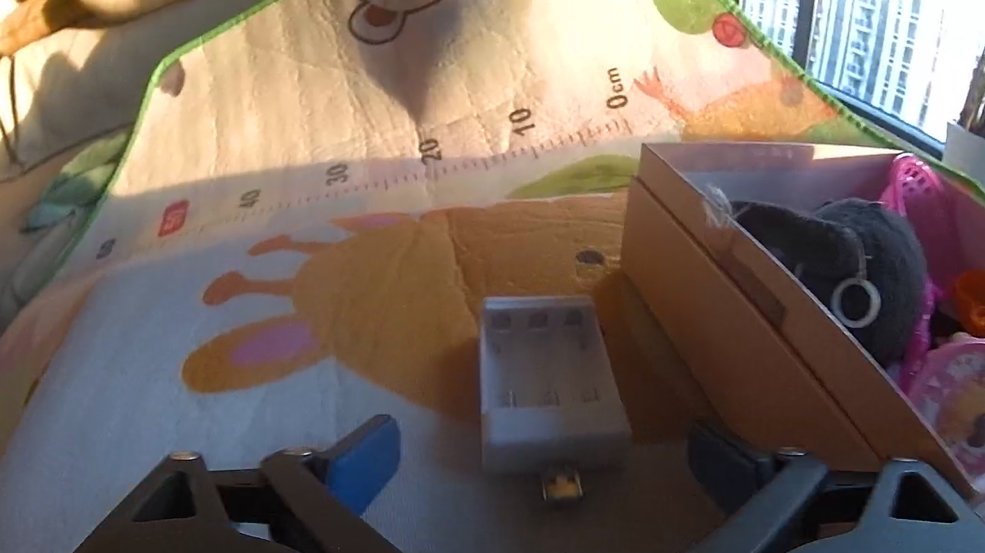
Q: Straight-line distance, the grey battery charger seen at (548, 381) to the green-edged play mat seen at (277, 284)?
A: 14.9 centimeters
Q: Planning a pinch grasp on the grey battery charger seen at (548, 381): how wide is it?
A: 4.7 centimeters
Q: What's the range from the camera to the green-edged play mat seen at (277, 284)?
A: 23.4 centimeters
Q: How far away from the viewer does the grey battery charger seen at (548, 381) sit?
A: 17.7 centimeters
